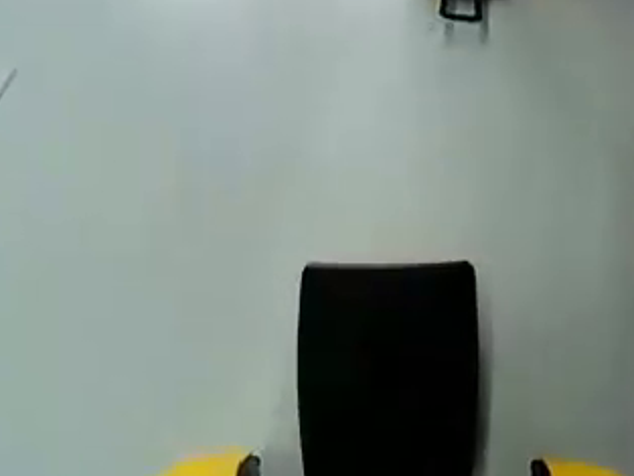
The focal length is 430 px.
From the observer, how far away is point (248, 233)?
0.560ft

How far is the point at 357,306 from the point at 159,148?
0.14 m

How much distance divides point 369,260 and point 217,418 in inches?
3.20

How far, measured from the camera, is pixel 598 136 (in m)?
0.15

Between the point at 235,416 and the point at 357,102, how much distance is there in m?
0.14

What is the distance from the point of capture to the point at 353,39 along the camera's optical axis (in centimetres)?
20.2

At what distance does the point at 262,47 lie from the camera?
213 mm

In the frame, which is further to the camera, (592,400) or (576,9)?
(576,9)

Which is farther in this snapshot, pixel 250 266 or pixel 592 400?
pixel 250 266

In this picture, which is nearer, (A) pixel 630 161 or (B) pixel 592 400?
(B) pixel 592 400

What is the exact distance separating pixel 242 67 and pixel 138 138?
0.212 feet

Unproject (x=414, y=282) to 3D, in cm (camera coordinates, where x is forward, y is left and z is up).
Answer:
(11.4, -2.6, -1.2)

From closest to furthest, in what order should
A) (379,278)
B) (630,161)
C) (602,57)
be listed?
(379,278), (630,161), (602,57)

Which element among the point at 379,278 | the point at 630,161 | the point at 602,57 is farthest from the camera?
the point at 602,57

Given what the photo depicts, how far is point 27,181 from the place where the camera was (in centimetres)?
22.1

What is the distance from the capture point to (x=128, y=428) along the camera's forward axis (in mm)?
151

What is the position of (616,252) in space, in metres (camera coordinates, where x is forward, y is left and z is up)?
(0.135, -0.113, -0.005)

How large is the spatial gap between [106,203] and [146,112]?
2.13 inches

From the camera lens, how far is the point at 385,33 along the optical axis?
0.20m

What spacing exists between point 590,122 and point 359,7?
13.6 centimetres

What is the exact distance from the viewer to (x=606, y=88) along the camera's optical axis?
0.16m

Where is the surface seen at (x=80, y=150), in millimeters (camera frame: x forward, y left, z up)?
(216, 138, 50)

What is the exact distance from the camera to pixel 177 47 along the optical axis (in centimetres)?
23.1
